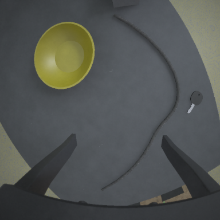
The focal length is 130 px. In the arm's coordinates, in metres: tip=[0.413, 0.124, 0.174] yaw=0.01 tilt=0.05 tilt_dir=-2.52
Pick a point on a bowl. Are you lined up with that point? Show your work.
Bowl: at (64, 55)
Going straight down, the gripper lands at: (121, 116)
Error right in the picture ≈ -0.110 m
Error up in the picture ≈ 0.118 m
Picture right, in the arm's axes = (cos(yaw), sin(yaw)) = (cos(0.01), sin(0.01)) = (1.000, 0.010)
Picture up, in the arm's axes = (-sin(yaw), cos(yaw)) = (-0.010, 1.000)
Move = error right × picture right + error up × picture up = -0.110 × (1.000, 0.010) + 0.118 × (-0.010, 1.000) = (-0.111, 0.117) m
Target = tip + move = (0.413, 0.124) + (-0.111, 0.117) = (0.302, 0.241) m
Distance to move = √((-0.111)² + 0.117²) = 0.161 m
Lined up (within 0.02 m)? 0.161 ≥ 0.02, so no
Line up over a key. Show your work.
Key: at (195, 99)
Going straight down, the gripper lands at: (121, 116)
Error right in the picture ≈ 0.146 m
Error up in the picture ≈ 0.040 m
Picture right, in the arm's axes = (cos(yaw), sin(yaw)) = (cos(0.01), sin(0.01)) = (1.000, 0.010)
Picture up, in the arm's axes = (-sin(yaw), cos(yaw)) = (-0.010, 1.000)
Move = error right × picture right + error up × picture up = 0.146 × (1.000, 0.010) + 0.040 × (-0.010, 1.000) = (0.146, 0.041) m
Target = tip + move = (0.413, 0.124) + (0.146, 0.041) = (0.559, 0.165) m
Distance to move = √(0.146² + 0.041²) = 0.152 m
Lined up before the move (within 0.02 m)? 0.152 ≥ 0.02, so no
